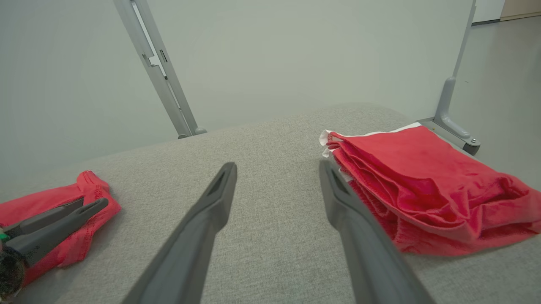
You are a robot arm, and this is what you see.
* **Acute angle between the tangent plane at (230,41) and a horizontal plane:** 90°
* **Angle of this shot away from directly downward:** 55°
